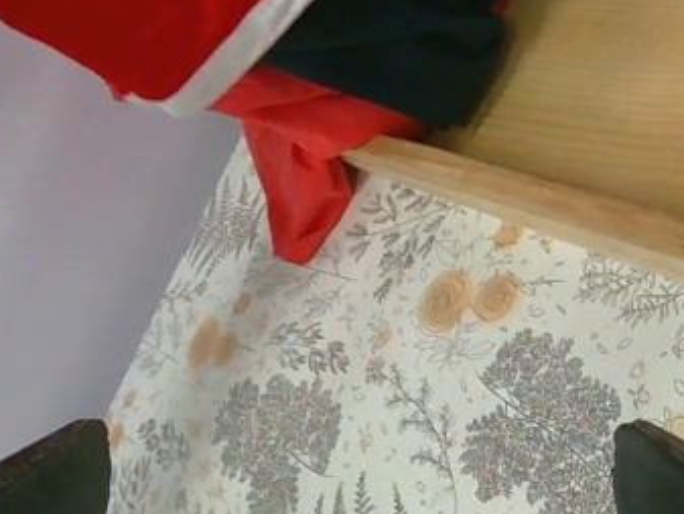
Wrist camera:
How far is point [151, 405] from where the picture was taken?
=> 75.9 centimetres.
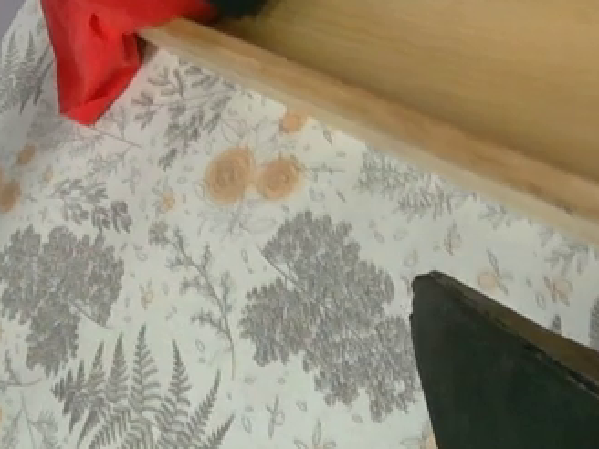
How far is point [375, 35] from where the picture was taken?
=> 47.4 centimetres.
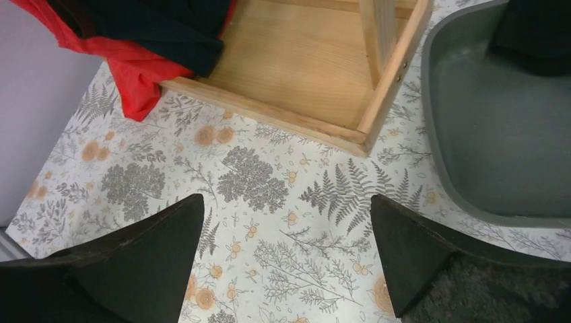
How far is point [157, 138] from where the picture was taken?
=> 53.7 centimetres.
